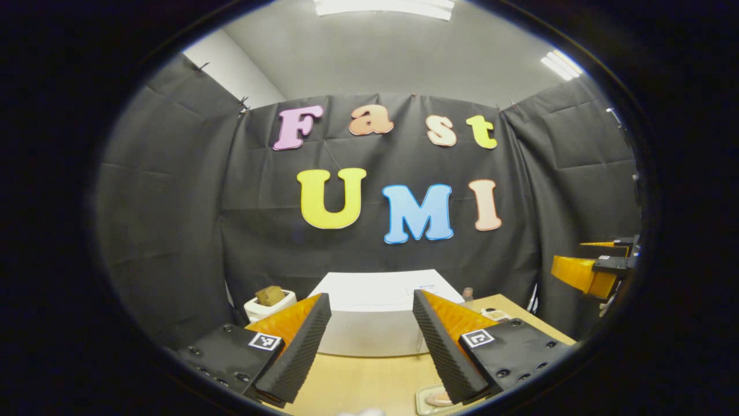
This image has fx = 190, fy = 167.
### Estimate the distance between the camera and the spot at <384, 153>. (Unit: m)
0.958 m

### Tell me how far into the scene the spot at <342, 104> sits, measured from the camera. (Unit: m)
1.043 m

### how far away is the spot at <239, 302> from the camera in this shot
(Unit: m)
0.775 m

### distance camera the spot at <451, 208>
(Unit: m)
0.913 m

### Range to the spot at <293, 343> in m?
0.066 m

